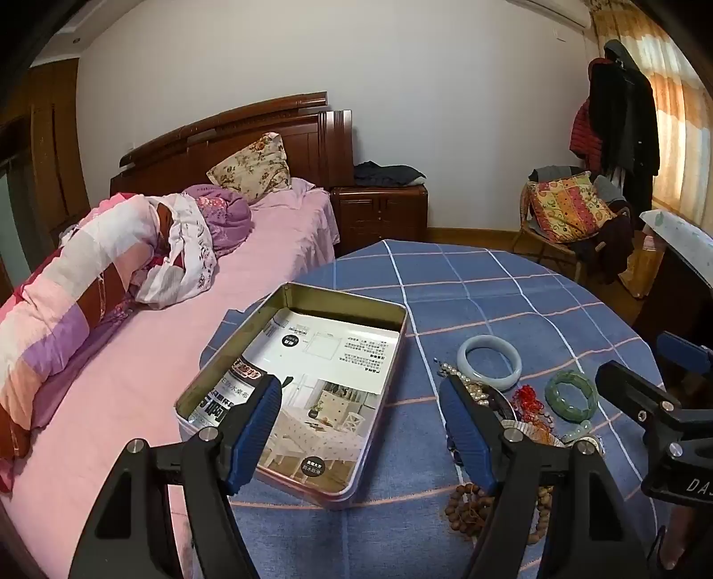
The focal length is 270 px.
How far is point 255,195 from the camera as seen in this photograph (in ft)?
4.114

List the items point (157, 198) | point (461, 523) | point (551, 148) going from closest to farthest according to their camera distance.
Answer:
1. point (461, 523)
2. point (157, 198)
3. point (551, 148)

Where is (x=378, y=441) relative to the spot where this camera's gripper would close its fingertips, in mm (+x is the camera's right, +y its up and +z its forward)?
(16, -76, 79)

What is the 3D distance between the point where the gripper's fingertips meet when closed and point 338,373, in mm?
139

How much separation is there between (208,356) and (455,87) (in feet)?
6.484

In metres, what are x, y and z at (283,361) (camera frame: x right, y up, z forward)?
(-0.078, -0.056, 0.272)

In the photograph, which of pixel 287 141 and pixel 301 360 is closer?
pixel 301 360

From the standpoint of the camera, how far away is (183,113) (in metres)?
1.300

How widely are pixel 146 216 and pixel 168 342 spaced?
0.428 m

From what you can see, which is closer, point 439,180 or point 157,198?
point 157,198

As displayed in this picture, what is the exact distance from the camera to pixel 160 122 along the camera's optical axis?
1.300m

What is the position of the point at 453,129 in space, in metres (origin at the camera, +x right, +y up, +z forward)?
(0.631, 1.191, 1.474)

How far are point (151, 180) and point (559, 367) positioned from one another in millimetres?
2312

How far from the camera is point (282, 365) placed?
0.269 meters

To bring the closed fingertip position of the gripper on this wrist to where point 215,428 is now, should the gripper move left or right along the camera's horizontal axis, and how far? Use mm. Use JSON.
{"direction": "left", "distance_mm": 44}

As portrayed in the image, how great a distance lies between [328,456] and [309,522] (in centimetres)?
5.8

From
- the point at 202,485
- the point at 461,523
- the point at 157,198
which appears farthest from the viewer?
the point at 157,198

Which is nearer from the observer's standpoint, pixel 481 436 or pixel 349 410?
pixel 481 436

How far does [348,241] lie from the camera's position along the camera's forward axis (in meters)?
1.556

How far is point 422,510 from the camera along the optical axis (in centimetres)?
15.7

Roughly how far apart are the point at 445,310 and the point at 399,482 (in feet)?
0.720

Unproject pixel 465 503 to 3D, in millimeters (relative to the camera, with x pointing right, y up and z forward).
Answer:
(76, -140, 148)

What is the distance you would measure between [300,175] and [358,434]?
5.069ft

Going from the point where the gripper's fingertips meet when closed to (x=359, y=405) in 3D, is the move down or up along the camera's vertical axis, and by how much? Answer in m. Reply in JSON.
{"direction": "down", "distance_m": 0.053}

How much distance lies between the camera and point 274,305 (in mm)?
300

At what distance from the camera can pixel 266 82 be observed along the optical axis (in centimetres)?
126.0

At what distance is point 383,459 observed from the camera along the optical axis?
195mm
